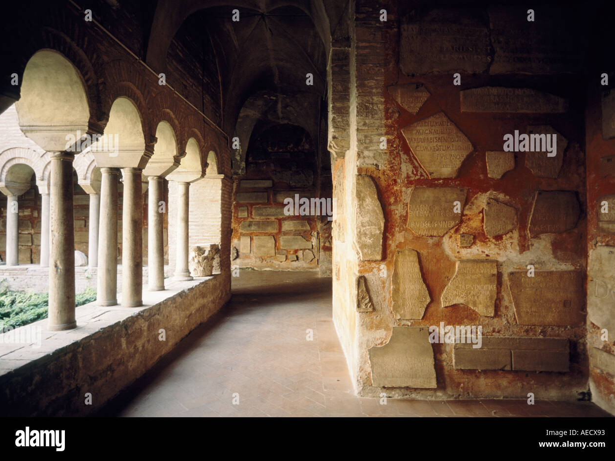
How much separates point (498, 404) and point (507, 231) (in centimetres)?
172

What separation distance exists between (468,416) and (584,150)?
9.51 feet

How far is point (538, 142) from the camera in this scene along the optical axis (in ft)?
11.8

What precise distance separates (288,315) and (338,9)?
5.10 meters

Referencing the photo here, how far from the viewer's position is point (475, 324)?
3.61 m

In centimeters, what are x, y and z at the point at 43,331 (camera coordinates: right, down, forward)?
(-249, 95, 334)

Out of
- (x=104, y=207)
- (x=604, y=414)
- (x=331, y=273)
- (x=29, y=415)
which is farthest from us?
(x=331, y=273)

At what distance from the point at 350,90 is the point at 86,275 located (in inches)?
306

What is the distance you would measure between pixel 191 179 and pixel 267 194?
6937 mm

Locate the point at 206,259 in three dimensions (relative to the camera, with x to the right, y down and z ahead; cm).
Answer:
(-203, 59, 706)

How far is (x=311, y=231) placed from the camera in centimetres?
1368

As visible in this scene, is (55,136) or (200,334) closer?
(55,136)

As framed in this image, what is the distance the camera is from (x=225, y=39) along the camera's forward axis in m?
6.96

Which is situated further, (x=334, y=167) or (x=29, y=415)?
(x=334, y=167)

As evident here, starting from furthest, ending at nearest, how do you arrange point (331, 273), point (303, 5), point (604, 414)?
point (331, 273) > point (303, 5) > point (604, 414)

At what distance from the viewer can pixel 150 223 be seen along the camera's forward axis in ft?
19.5

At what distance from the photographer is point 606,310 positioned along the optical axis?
3.32m

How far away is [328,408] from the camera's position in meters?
3.31

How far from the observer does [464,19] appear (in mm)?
3614

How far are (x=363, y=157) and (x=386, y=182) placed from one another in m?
0.35

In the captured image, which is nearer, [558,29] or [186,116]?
[558,29]

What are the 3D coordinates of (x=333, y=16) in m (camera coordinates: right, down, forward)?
(0.32, -2.60, 4.28)

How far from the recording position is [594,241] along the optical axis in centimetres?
348
